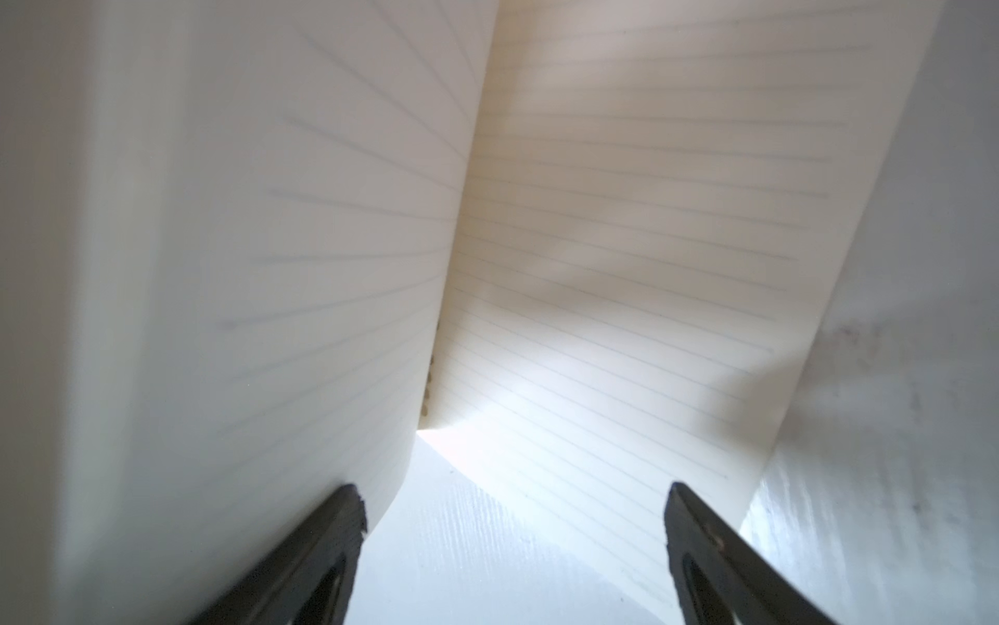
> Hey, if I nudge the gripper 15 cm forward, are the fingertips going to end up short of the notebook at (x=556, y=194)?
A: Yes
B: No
B: No
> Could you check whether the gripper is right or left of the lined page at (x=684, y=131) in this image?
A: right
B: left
B: left
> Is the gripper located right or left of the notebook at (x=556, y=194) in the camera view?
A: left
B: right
A: left
